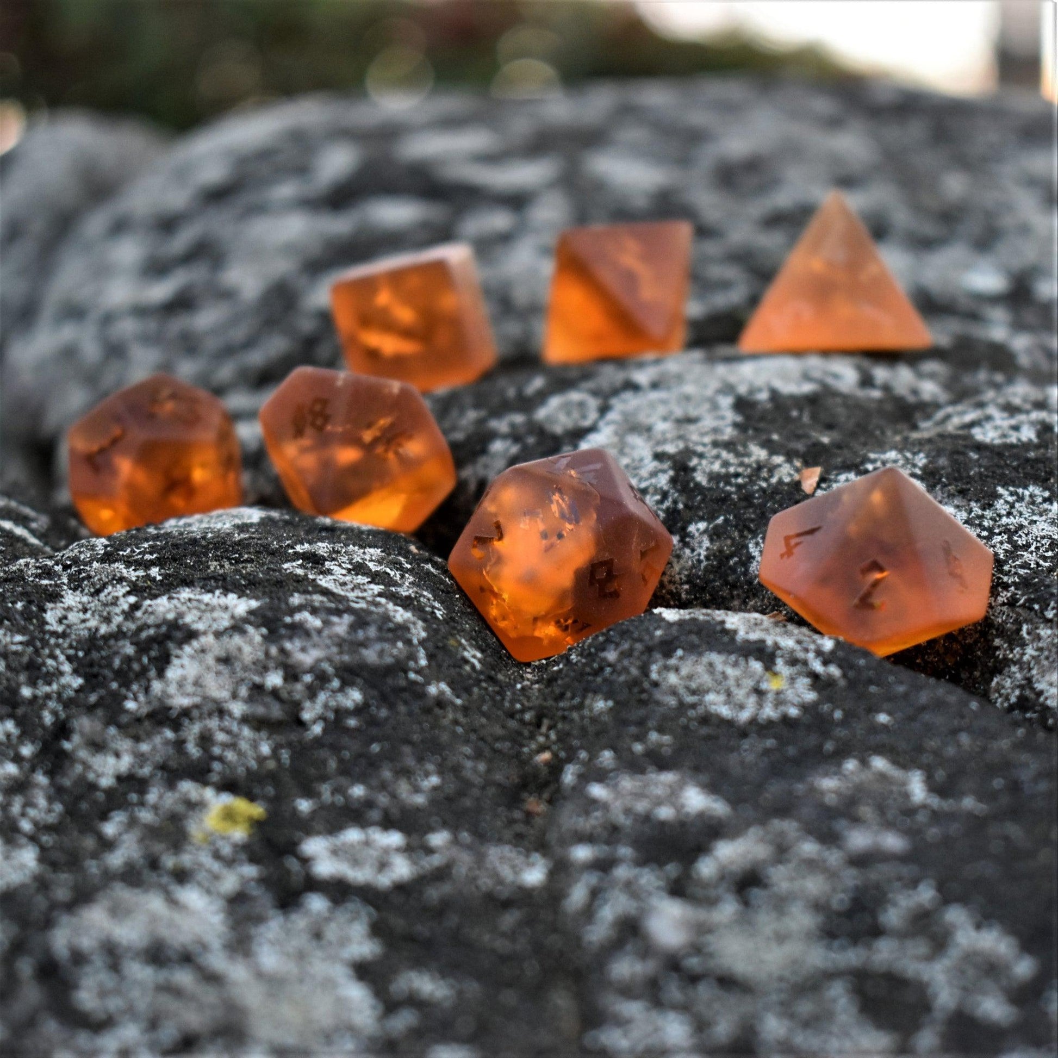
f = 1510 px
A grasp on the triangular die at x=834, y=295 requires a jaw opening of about 1.9 centimetres.
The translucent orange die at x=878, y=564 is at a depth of 13.6 centimetres.
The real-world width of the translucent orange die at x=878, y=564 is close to 2.1 centimetres.
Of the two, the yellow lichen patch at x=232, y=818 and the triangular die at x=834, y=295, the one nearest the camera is the yellow lichen patch.
